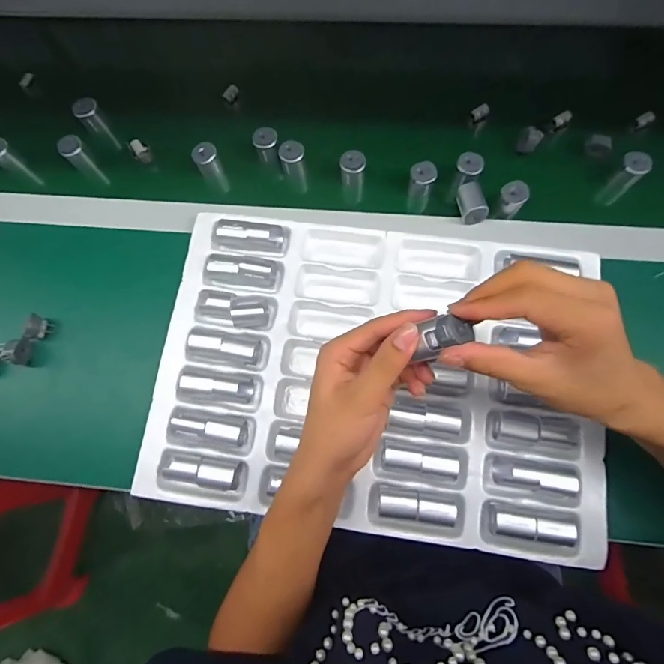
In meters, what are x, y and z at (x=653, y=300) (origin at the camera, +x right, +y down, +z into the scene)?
(0.369, -0.037, 0.488)

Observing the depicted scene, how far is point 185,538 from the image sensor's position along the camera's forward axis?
109.9 cm

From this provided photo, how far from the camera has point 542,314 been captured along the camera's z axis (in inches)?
10.09

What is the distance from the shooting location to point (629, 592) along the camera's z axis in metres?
0.422

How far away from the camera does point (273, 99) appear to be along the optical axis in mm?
679

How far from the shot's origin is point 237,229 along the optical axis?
1.537ft

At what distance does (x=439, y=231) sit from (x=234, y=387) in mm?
299

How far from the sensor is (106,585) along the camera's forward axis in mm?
1072

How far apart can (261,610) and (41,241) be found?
51.4 centimetres

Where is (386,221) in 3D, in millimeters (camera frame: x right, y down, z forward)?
(65, -134, 509)

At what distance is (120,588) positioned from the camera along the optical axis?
1081 mm

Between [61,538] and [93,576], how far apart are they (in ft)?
0.608

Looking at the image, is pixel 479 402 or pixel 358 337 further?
pixel 479 402

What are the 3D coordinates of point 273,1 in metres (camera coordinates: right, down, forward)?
(-0.089, -0.499, 0.626)

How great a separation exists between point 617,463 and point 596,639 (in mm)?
175

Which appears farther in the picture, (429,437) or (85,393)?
(85,393)

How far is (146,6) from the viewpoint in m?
0.589

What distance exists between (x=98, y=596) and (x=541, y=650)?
3.720 ft

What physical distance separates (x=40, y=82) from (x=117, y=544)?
103.1 cm

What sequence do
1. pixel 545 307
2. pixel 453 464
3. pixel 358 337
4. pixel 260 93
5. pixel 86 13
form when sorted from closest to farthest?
pixel 545 307 → pixel 358 337 → pixel 453 464 → pixel 86 13 → pixel 260 93

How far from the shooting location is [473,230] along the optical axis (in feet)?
1.644

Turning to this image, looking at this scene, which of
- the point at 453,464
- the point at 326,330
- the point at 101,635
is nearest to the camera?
the point at 453,464

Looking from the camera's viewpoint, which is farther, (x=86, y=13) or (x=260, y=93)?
(x=260, y=93)
